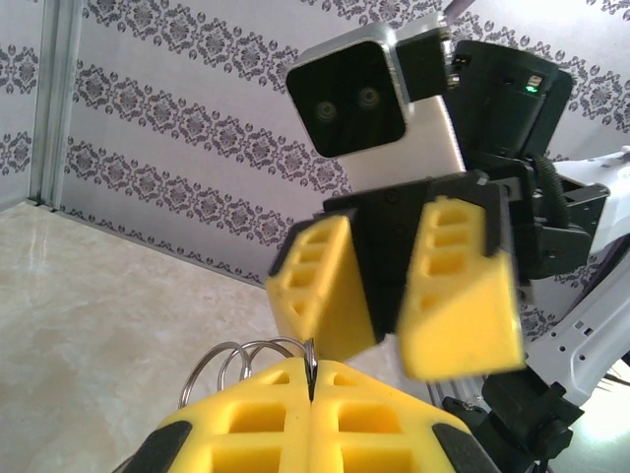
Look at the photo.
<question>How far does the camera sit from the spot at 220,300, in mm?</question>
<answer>592 mm</answer>
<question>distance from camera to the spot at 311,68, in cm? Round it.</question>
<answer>15 cm</answer>
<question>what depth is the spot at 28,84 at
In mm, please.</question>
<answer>605 mm</answer>
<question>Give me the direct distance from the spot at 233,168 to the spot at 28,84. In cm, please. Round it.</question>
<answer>34 cm</answer>
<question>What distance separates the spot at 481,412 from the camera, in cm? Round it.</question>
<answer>54 cm</answer>
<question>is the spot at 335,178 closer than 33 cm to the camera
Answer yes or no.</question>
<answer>No</answer>
